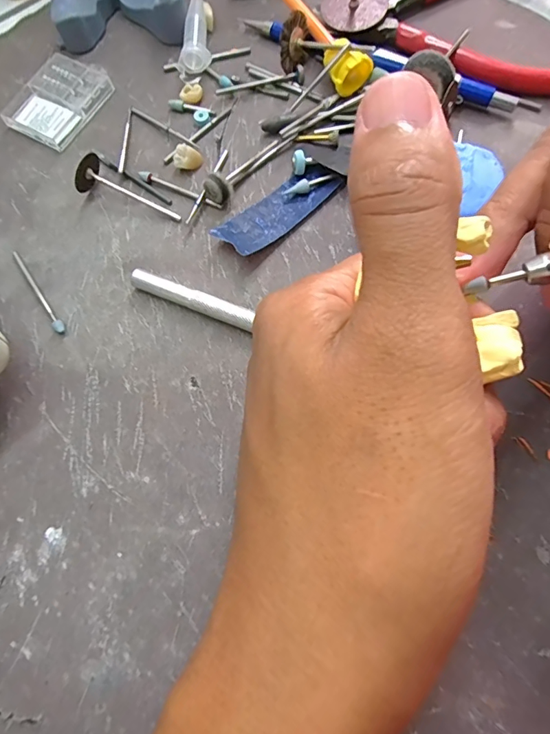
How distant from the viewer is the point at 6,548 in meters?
0.154

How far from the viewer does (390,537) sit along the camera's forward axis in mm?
72

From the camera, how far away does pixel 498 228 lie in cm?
11.8

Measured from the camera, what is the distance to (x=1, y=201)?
196mm

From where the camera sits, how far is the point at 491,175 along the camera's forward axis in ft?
0.564

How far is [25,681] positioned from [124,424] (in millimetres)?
85

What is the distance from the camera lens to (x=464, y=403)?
3.00 inches

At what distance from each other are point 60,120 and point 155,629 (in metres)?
0.219

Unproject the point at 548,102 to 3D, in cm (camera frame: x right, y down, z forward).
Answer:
(12.7, -12.3, 20.1)

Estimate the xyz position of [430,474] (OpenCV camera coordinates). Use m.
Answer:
(0.025, 0.018, 0.073)

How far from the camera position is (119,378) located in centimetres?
17.1

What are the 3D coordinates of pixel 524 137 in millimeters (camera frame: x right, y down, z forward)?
(114, -105, 199)

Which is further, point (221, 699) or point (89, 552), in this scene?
point (89, 552)

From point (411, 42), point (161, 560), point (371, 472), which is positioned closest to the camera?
point (371, 472)

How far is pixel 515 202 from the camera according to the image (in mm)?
117

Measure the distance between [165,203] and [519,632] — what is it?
0.684 feet

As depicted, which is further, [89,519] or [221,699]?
[89,519]

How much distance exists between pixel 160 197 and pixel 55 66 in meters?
0.090

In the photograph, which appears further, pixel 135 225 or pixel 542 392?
pixel 135 225

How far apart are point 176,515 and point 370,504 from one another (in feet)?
0.332

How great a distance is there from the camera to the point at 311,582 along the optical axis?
7.7 cm

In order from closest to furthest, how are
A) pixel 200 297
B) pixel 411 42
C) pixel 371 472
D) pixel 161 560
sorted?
pixel 371 472 → pixel 161 560 → pixel 200 297 → pixel 411 42
